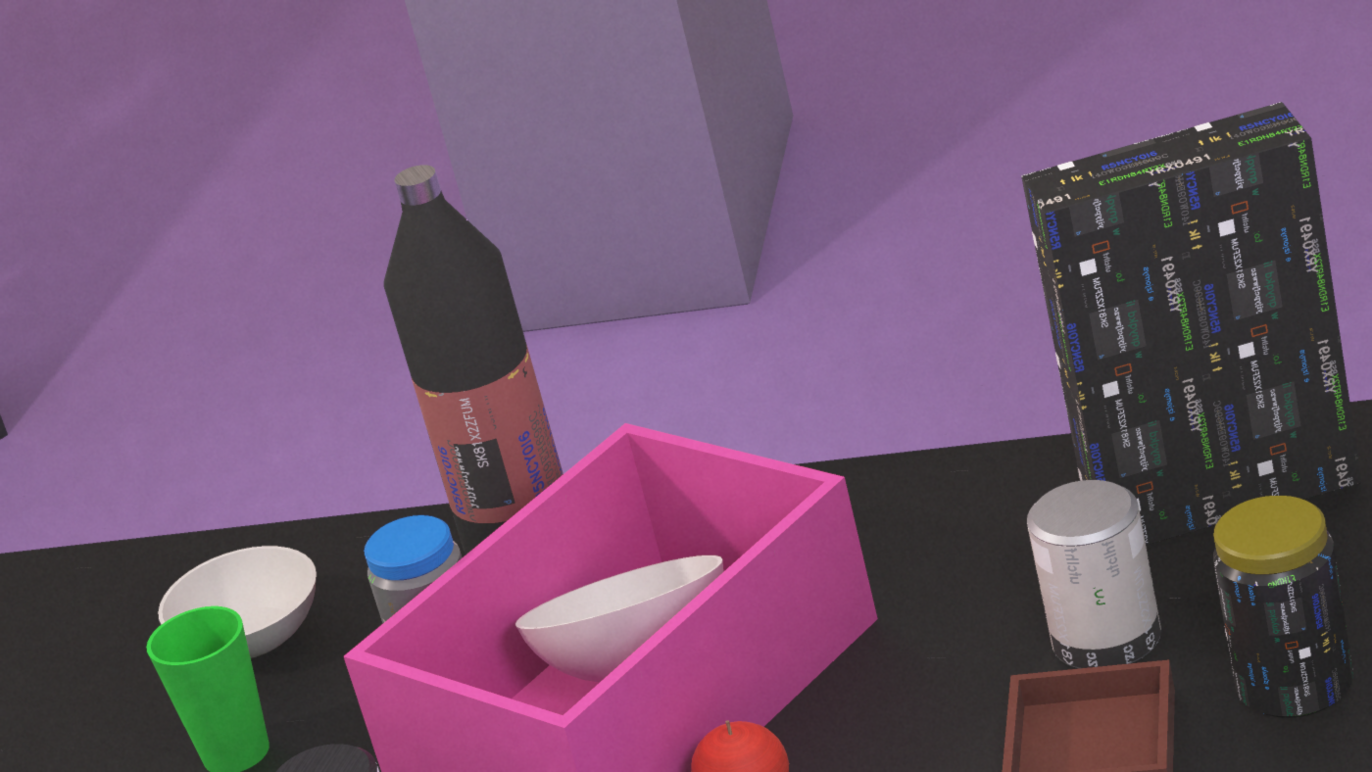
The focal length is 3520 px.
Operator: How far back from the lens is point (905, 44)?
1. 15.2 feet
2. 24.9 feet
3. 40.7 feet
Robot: 1.
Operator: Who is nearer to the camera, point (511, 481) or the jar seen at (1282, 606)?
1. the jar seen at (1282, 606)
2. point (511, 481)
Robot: 1.
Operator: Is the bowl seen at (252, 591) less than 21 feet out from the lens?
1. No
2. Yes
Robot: 2.
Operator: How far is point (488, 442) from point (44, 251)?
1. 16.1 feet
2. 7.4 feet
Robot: 2.
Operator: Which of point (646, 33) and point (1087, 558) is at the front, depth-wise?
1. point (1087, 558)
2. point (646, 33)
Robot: 1.
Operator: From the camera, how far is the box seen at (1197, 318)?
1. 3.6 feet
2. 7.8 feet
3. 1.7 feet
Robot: 2.
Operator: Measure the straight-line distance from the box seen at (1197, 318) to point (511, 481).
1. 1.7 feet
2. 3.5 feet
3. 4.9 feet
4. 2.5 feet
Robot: 1.
